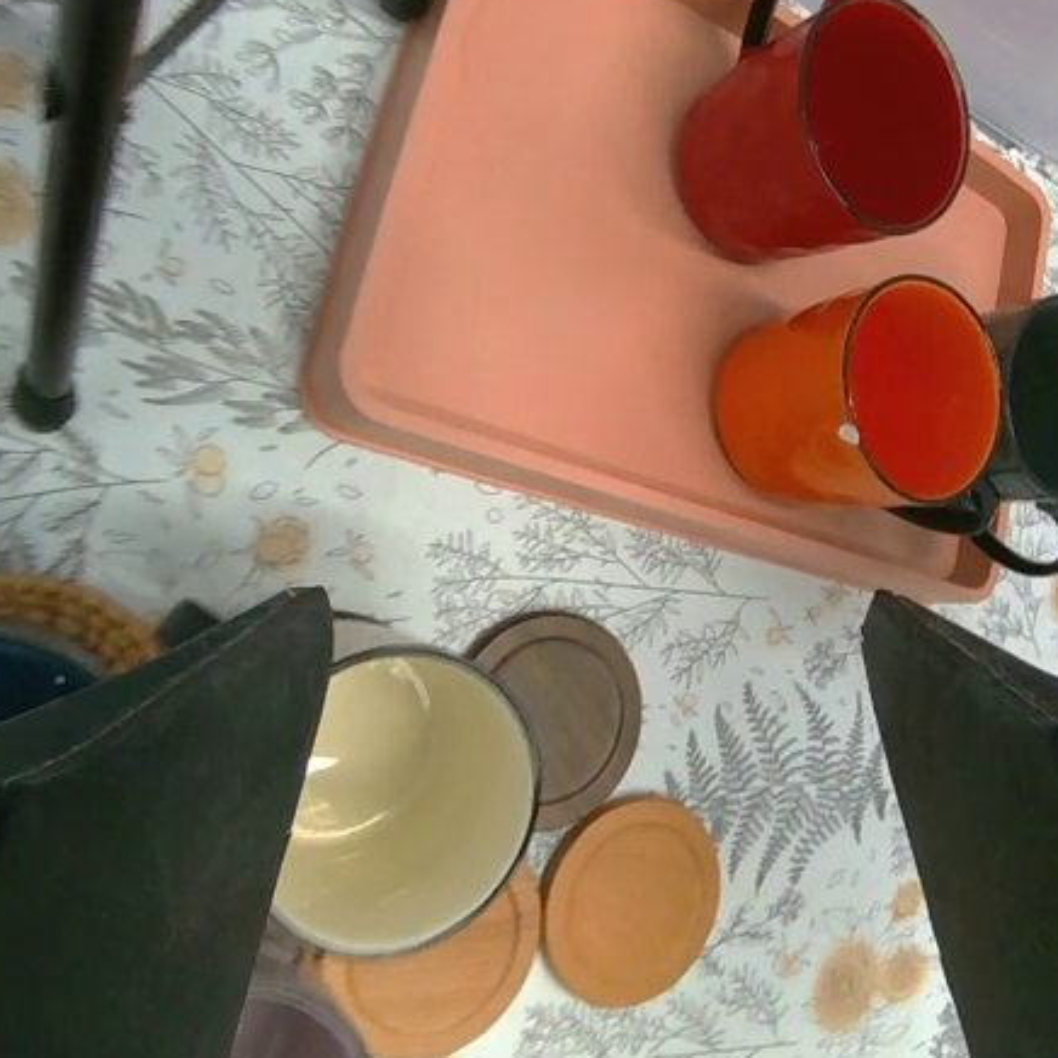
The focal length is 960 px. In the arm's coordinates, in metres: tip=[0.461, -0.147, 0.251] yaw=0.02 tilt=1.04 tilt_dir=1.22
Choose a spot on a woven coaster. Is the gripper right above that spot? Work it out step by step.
Woven coaster: at (61, 610)
Going straight down, the gripper lands at: (269, 578)
Gap right in the picture ≈ -0.065 m
Gap up in the picture ≈ -0.010 m
Picture right, in the arm's axes = (cos(yaw), sin(yaw)) = (cos(0.02), sin(0.02)) = (1.000, 0.020)
Picture up, in the arm's axes = (-sin(yaw), cos(yaw)) = (-0.020, 1.000)
Move = gap right × picture right + gap up × picture up = -0.065 × (1.000, 0.020) + (-0.010) × (-0.020, 1.000) = (-0.065, -0.011) m
New position = tip + move = (0.461, -0.147) + (-0.065, -0.011) = (0.396, -0.158) m
Length of the move = √((-0.065)² + (-0.011)²) = 0.066 m
Lined up (within 0.02 m)? 0.066 ≥ 0.02, so no
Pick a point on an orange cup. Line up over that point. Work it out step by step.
Orange cup: at (833, 406)
Going straight down, the gripper lands at: (269, 578)
Gap right in the picture ≈ 0.173 m
Gap up in the picture ≈ 0.065 m
Picture right, in the arm's axes = (cos(yaw), sin(yaw)) = (cos(0.02), sin(0.02)) = (1.000, 0.020)
Picture up, in the arm's axes = (-sin(yaw), cos(yaw)) = (-0.020, 1.000)
Move = gap right × picture right + gap up × picture up = 0.173 × (1.000, 0.020) + 0.065 × (-0.020, 1.000) = (0.172, 0.068) m
New position = tip + move = (0.461, -0.147) + (0.172, 0.068) = (0.633, -0.079) m
Length of the move = √(0.172² + 0.068²) = 0.185 m
Already lined up (within 0.02 m)? 0.185 ≥ 0.02, so no
